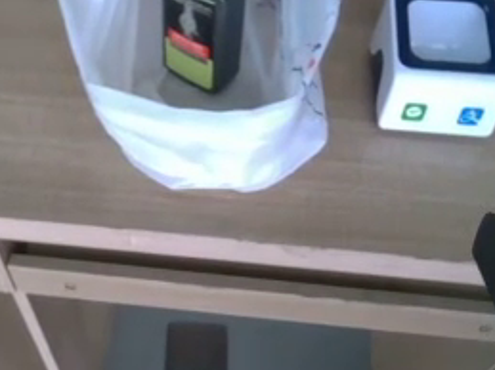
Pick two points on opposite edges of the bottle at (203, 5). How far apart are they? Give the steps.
Real size ≈ 6.1 cm
Opposite edges: (165, 5), (243, 5)
Size in pixels = 243 - 165 = 78 px
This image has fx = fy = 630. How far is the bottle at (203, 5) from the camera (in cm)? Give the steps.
Depth = focal length × real size / size in pixels = 630 × 6.1 / 78 = 49.3 cm
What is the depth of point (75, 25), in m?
0.466
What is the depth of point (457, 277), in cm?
46.3
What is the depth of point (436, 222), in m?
0.471
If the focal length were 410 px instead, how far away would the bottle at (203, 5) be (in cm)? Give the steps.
Depth = focal length × real size / size in pixels = 410 × 6.1 / 78 = 32.1 cm
